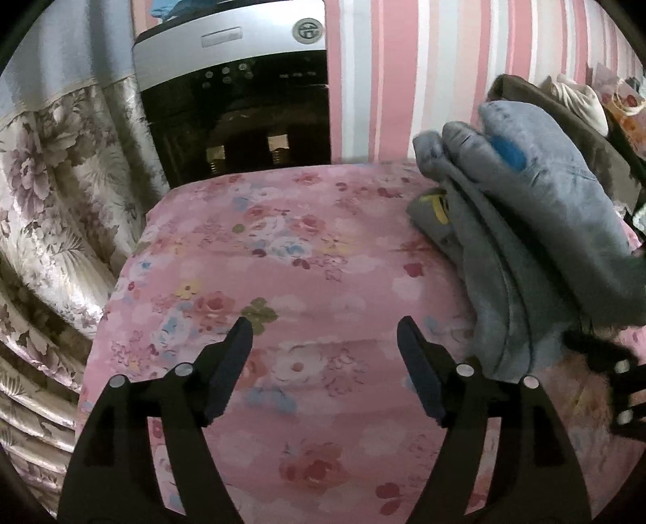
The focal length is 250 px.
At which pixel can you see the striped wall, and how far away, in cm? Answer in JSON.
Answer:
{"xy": [424, 72], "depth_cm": 56.8}

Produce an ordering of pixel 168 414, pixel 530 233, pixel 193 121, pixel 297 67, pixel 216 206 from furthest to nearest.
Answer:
pixel 193 121 → pixel 297 67 → pixel 216 206 → pixel 530 233 → pixel 168 414

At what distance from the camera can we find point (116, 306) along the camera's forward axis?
180 mm

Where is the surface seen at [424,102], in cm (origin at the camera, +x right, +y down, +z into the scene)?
(33.0, -50.6, 64.8)

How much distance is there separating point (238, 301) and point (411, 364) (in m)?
0.138

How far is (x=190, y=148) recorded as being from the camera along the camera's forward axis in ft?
1.356

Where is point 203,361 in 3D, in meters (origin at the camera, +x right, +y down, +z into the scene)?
(-0.042, 0.037, 0.075)

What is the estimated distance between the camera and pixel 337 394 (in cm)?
13.5

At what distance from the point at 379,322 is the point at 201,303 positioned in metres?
0.139

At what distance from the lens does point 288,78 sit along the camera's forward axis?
33.9 centimetres

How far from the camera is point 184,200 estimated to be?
0.964 ft

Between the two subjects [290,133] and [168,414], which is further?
[290,133]

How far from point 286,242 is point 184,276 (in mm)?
101

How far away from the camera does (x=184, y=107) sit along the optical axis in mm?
337

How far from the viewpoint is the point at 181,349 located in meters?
0.154

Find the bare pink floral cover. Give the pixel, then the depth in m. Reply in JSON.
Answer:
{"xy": [282, 250], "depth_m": 0.221}

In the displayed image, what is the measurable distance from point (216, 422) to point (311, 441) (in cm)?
5.9

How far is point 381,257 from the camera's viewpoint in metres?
0.211
